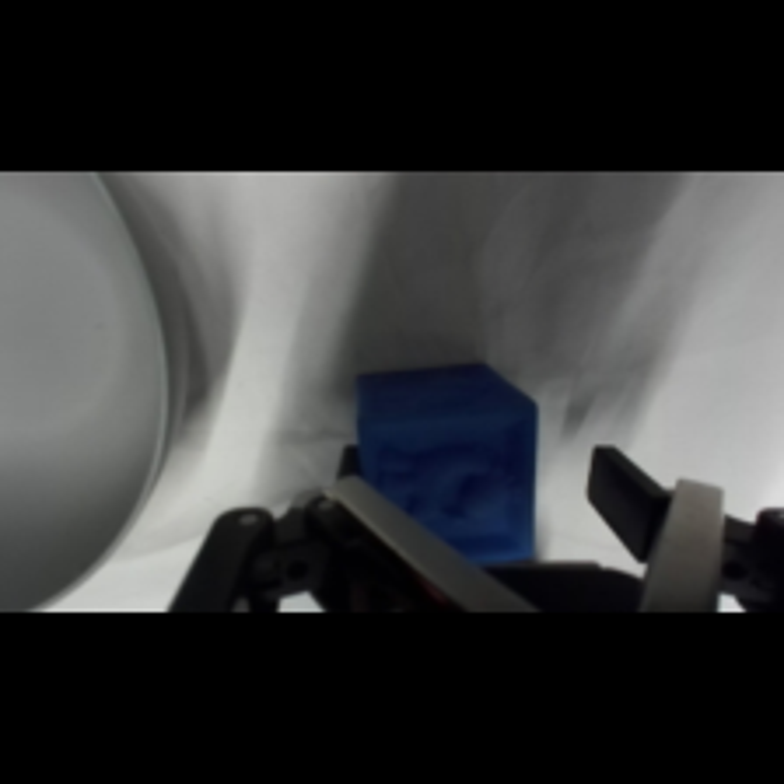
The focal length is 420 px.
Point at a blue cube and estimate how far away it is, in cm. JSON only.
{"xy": [449, 446], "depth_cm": 13.3}
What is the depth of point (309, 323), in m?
0.168
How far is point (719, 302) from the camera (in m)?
0.178
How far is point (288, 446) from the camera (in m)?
0.180
